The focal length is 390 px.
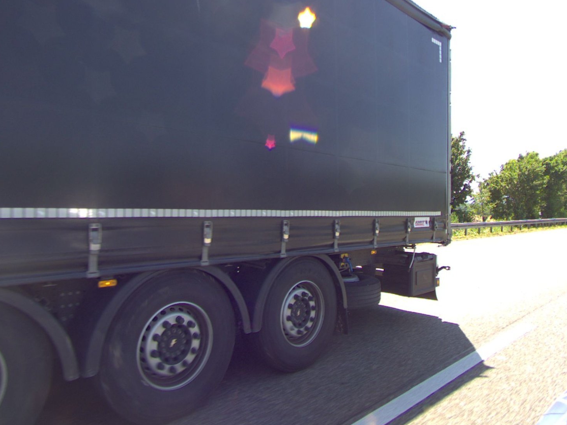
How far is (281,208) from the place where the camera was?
3142mm

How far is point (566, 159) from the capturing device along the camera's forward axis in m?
48.0

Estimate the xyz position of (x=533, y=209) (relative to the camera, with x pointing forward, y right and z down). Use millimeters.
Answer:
(44918, 27829, -307)

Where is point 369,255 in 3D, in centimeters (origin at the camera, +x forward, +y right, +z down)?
(518, 112, 55)

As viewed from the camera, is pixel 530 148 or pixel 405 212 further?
pixel 530 148

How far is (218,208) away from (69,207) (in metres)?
0.98

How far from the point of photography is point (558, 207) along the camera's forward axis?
48010 millimetres

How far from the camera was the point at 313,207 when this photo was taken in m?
3.42

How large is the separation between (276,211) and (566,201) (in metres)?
59.7

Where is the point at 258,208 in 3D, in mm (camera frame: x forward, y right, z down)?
(2962, -195, -32)

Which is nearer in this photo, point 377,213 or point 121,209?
point 121,209

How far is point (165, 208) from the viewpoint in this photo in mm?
2415

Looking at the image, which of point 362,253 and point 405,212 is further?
point 362,253

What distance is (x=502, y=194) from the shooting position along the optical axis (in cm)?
4383

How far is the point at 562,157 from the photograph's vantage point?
48.1 meters

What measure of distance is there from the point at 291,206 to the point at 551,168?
56010mm

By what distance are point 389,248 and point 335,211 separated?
87.5 inches

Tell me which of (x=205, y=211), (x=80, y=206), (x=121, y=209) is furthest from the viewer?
(x=205, y=211)

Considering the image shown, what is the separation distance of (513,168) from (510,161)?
467cm

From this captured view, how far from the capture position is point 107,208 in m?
2.17

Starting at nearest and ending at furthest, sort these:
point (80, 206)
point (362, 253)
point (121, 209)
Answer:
point (80, 206)
point (121, 209)
point (362, 253)

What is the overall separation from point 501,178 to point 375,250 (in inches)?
1641

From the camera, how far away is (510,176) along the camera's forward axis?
1641 inches
